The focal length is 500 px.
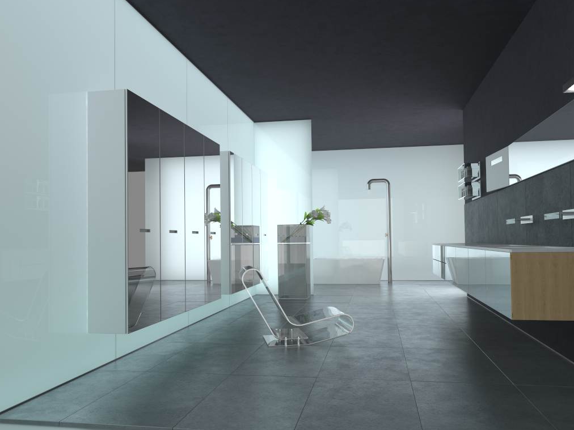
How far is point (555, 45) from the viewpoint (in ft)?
16.5

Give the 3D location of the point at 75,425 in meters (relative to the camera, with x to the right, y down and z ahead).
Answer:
(-1.38, 1.38, 3.26)

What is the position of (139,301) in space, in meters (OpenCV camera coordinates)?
(-1.39, 0.81, 4.69)

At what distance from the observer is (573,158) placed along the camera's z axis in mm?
4503

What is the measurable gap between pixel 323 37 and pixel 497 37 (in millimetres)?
2279

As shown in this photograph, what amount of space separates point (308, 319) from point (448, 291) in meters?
6.26

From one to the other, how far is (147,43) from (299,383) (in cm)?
424

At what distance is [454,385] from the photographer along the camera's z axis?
3.99 meters

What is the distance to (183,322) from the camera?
6795 millimetres

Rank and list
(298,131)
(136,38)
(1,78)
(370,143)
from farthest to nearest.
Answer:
1. (370,143)
2. (298,131)
3. (136,38)
4. (1,78)

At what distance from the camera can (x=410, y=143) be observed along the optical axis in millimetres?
13761

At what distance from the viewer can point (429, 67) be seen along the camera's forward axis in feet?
25.3

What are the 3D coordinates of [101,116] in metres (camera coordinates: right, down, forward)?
(-1.69, -0.90, 4.61)

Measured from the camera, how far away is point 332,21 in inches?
238

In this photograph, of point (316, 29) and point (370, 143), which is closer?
point (316, 29)

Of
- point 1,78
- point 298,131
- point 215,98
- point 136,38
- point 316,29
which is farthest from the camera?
point 298,131

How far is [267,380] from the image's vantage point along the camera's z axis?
13.8ft

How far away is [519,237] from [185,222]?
412 centimetres

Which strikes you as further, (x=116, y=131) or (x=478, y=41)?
(x=478, y=41)

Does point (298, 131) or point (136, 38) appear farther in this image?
point (298, 131)

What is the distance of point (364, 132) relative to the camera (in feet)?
40.4

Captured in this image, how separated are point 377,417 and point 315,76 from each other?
234 inches

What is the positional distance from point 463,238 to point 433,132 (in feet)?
10.8
